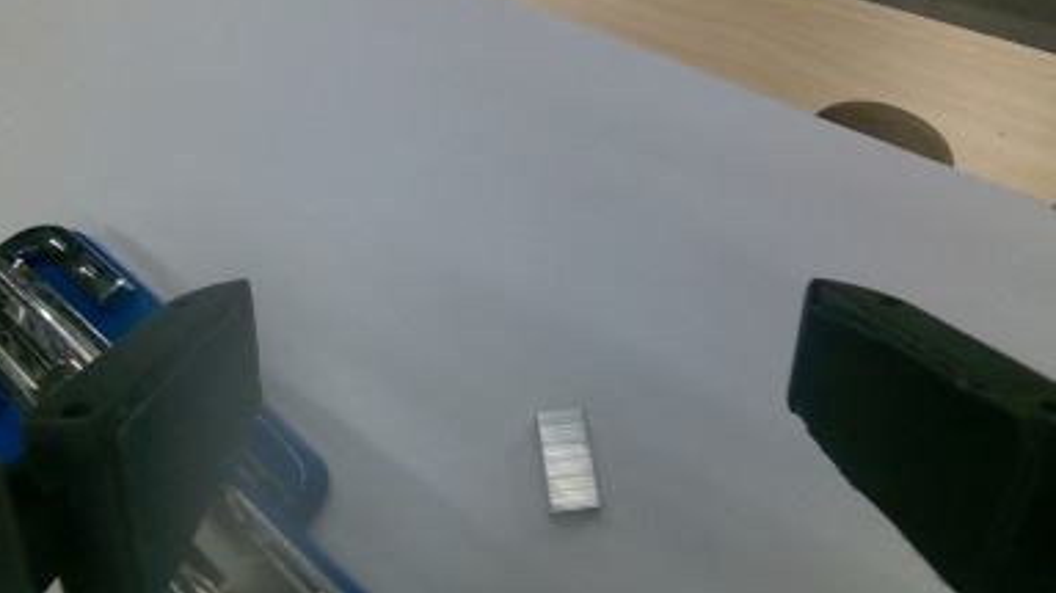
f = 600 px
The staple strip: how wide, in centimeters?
1.1 centimetres

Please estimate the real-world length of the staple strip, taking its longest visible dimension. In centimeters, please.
2.3 centimetres

